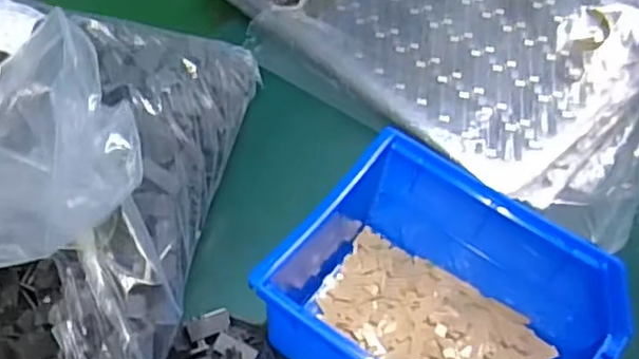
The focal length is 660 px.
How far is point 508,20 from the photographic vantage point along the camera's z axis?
1.491ft

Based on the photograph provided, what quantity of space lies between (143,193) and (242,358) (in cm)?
9.1

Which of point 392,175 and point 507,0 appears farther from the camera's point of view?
point 507,0

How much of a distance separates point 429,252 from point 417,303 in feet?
0.100

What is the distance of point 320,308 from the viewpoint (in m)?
0.329

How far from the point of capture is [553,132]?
40.3 cm

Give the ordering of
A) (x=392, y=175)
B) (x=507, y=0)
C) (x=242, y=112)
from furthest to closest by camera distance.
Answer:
(x=507, y=0) > (x=242, y=112) > (x=392, y=175)

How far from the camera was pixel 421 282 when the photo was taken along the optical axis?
0.342 metres

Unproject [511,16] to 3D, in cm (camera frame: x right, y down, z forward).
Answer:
(12.3, -10.5, 45.7)

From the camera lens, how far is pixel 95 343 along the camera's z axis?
260 mm

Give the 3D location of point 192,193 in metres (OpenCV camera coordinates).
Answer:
(-0.060, 0.007, 0.306)

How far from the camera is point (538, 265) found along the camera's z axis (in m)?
0.309

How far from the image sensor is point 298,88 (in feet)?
1.347

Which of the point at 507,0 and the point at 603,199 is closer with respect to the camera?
the point at 603,199

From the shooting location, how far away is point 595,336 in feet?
1.017

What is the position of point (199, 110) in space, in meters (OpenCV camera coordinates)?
(-0.060, -0.034, 0.325)

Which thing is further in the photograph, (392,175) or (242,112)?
(242,112)

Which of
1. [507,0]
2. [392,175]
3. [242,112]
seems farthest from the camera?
[507,0]

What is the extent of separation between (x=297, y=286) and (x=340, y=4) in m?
0.205

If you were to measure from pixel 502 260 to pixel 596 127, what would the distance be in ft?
0.449

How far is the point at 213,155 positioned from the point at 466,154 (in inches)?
5.74

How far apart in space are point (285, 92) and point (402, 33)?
3.43 inches

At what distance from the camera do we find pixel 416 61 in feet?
1.391
